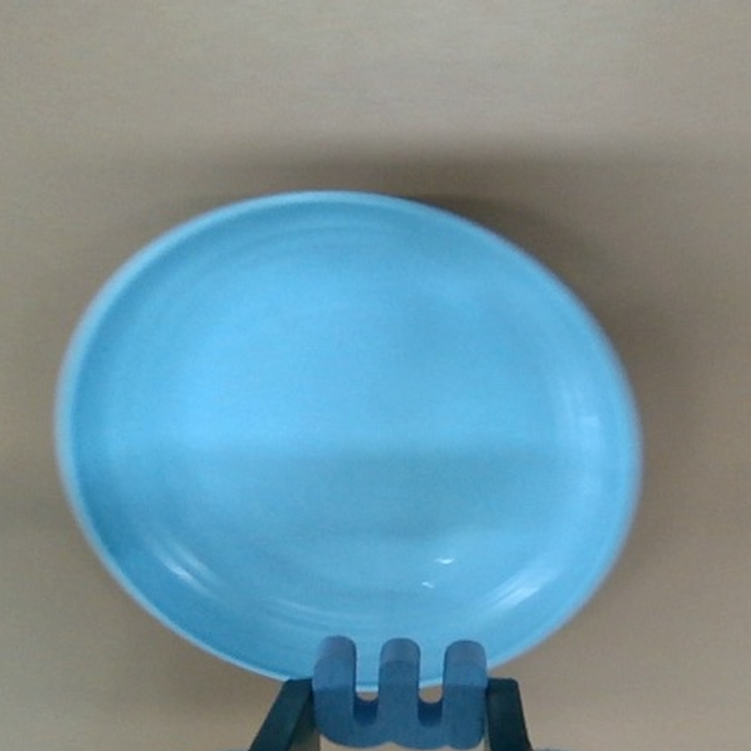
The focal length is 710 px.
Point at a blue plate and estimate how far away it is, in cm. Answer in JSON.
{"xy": [346, 421], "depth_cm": 25.8}
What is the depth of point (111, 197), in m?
0.227
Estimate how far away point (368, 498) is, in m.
0.272
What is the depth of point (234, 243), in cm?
22.2
